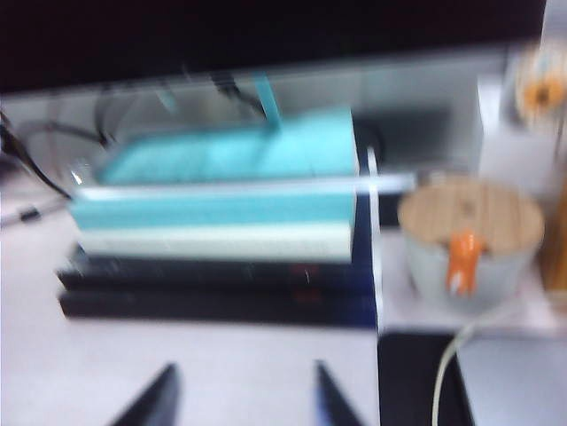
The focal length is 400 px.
Question: Please tell me whether point (98, 398) or point (85, 161) is farther from the camera.
Answer: Point (85, 161) is farther.

Question: i need the depth for point (482, 95)
Answer in inches.
Answer: That's 14.7 inches.

Question: Is it the case that point (513, 234) is closer to the camera than point (89, 144)? True or false?
Answer: True.

Question: Calculate the distance from point (98, 398) to point (481, 342). Answer in inches.
Answer: Roughly 11.2 inches.

Question: How long would a straight line from point (85, 161) to point (513, 234) be (inches)?
Answer: Estimated: 22.3 inches.

Question: What is the distance between the camera and point (481, 342) (inches)?
Answer: 11.0 inches.

